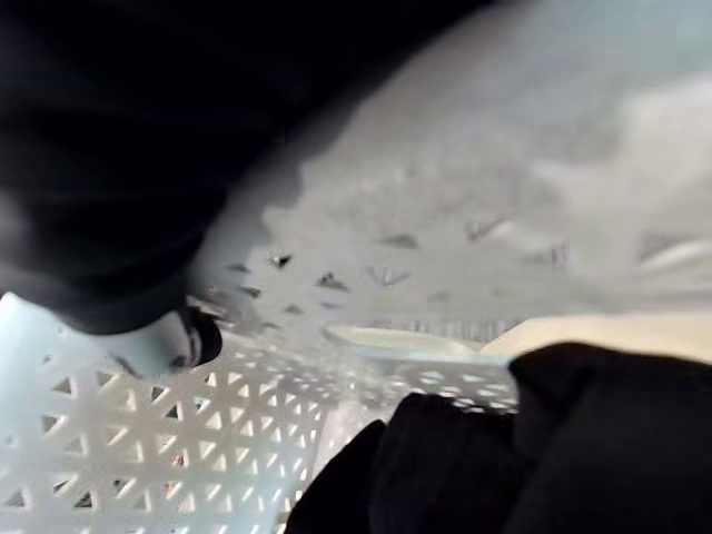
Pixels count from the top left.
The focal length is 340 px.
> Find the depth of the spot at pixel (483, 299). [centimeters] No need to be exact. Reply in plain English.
Relative to the camera, the spot at pixel (483, 299) sits at a depth of 7 centimeters.
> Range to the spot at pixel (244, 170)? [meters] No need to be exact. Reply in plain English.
From where the picture was taken, the spot at pixel (244, 170) is about 0.05 meters away.
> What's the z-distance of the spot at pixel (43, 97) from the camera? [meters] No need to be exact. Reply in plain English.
The spot at pixel (43, 97) is at a depth of 0.04 meters.
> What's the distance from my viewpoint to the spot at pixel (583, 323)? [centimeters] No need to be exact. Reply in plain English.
The spot at pixel (583, 323) lies at roughly 7 centimeters from the camera.
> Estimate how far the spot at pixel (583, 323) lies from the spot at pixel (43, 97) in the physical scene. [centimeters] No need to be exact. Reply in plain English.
A string stretched from the spot at pixel (43, 97) to the spot at pixel (583, 323) would measure 9 centimeters.
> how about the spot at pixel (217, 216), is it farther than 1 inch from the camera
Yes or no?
Yes
